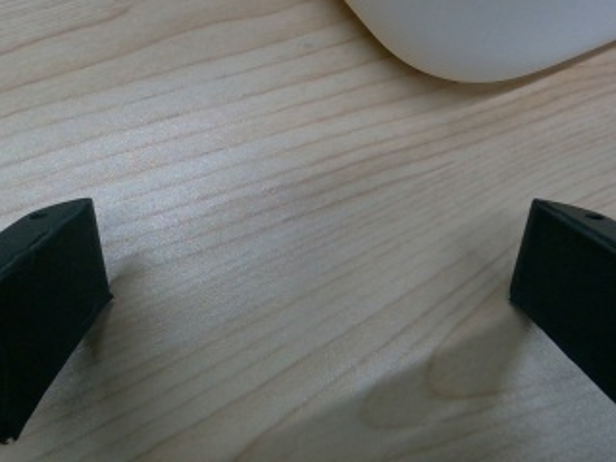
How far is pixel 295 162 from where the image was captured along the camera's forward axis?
109 mm

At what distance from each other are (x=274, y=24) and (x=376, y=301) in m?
0.09

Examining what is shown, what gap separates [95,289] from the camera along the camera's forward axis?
3.03 inches

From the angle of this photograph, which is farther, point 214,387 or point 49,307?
point 214,387

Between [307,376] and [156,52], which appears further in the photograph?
[156,52]

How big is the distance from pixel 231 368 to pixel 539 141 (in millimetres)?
102

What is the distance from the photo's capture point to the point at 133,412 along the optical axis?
3.35 inches

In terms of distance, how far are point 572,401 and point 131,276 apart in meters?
0.10

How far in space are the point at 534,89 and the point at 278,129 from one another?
0.251 ft

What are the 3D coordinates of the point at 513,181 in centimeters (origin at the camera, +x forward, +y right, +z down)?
(11.3, 5.4, -1.3)

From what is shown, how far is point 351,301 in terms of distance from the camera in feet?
0.32

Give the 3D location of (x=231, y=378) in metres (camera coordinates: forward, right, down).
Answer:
(0.090, -0.017, 0.032)

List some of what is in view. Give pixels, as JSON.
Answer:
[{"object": "white bin", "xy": [501, 37]}]

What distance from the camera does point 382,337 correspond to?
3.77 inches

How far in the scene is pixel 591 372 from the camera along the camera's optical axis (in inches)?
2.91

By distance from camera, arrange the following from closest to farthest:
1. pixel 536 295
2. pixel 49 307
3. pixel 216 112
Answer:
1. pixel 49 307
2. pixel 536 295
3. pixel 216 112

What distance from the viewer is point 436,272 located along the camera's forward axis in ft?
0.34

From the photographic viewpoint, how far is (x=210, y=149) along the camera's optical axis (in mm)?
108
